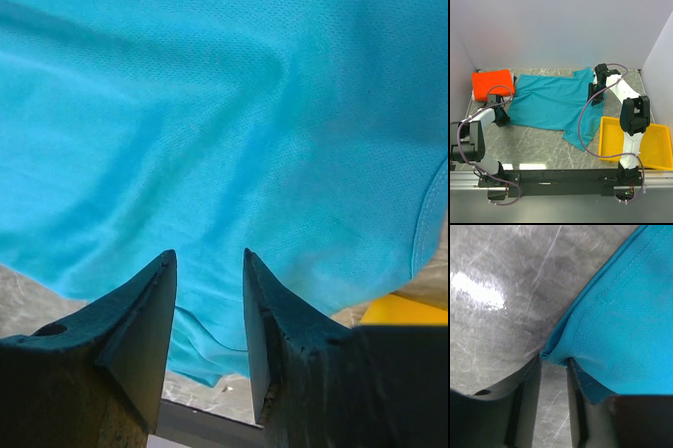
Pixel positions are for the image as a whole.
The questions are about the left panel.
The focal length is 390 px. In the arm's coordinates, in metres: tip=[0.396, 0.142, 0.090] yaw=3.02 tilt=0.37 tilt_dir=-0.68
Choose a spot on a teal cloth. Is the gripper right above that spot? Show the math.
Teal cloth: at (195, 126)
Spot straight below the gripper: (256, 162)
Offset right in the image ~ -0.033 m
Offset up in the image ~ 0.016 m
Image right, in the arm's axes = (cos(yaw), sin(yaw)) = (cos(3.02), sin(3.02)) = (-0.993, 0.121)
Image up, in the arm's axes = (-sin(yaw), cos(yaw)) = (-0.121, -0.993)
Move = offset right * image right + offset up * image up = -0.033 * (-0.993, 0.121) + 0.016 * (-0.121, -0.993) = (0.031, -0.020) m
New position = tip + move = (0.396, 0.142) + (0.031, -0.020) = (0.427, 0.122) m
Length of the move = sqrt(0.031**2 + (-0.020)**2) = 0.037 m
Lined up (within 0.02 m)? 0.037 >= 0.02, so no
